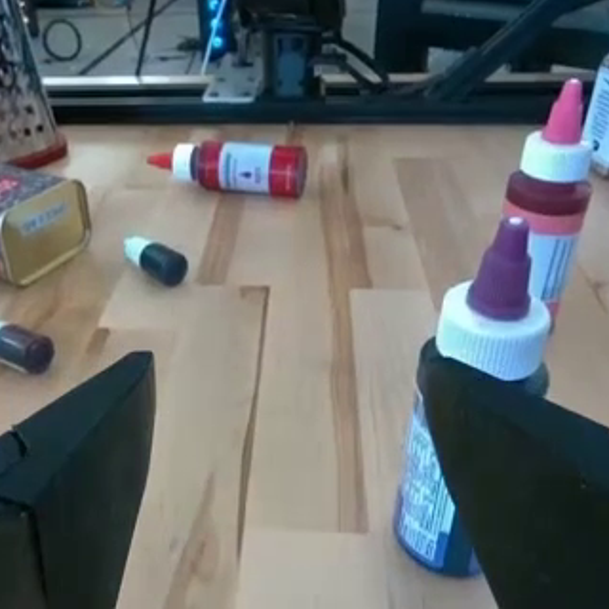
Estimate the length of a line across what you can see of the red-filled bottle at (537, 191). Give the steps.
Physical size ≈ 3.4 cm
Opposite edges: (509, 184), (588, 205)
Size in pixels = √((588 - 509)² + (205 - 184)²) = 82 px
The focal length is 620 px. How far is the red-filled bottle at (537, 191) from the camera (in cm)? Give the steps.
Depth = focal length × physical size / size in pixels = 620 × 3.4 / 82 = 25.7 cm
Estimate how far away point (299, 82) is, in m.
0.575
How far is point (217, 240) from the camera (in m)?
0.397
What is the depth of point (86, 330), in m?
0.320
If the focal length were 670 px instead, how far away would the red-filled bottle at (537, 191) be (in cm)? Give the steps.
Depth = focal length × physical size / size in pixels = 670 × 3.4 / 82 = 27.8 cm
